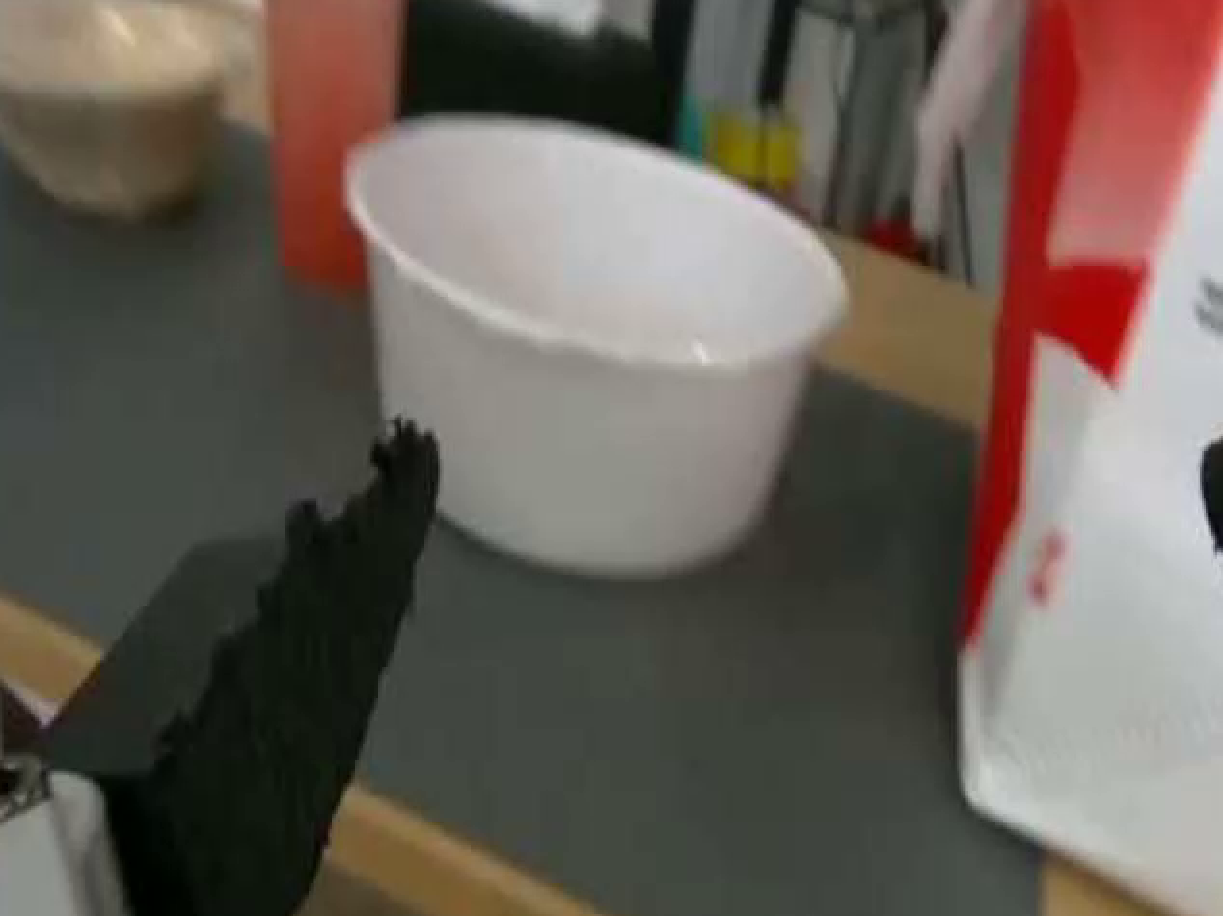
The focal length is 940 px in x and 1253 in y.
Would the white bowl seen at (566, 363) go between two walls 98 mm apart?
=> no
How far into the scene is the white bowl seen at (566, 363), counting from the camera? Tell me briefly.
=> Roughly 348 mm.
